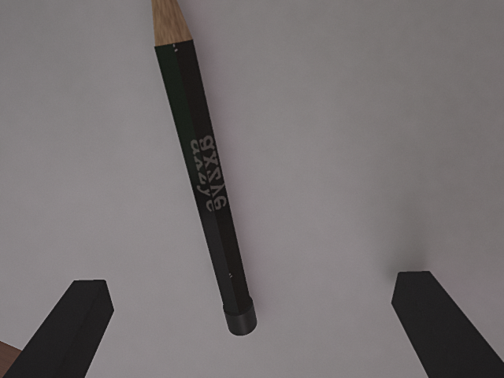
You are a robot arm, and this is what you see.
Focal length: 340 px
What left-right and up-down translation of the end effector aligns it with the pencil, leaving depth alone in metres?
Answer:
left 0.013, up 0.032
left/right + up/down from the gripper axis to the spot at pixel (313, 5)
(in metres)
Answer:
right 0.013, up 0.066
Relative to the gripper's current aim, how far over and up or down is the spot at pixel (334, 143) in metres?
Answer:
right 0.020, up 0.037
